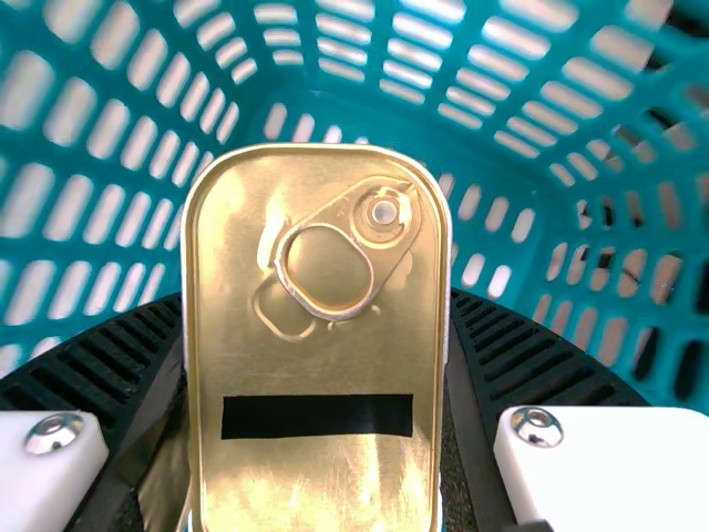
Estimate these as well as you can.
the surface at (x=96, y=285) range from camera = 18.7 cm.
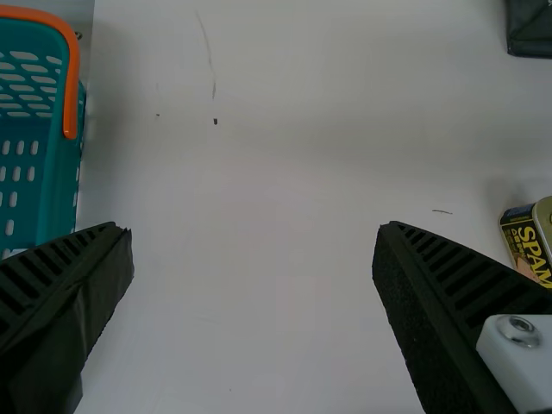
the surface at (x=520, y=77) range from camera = 40.4 cm.
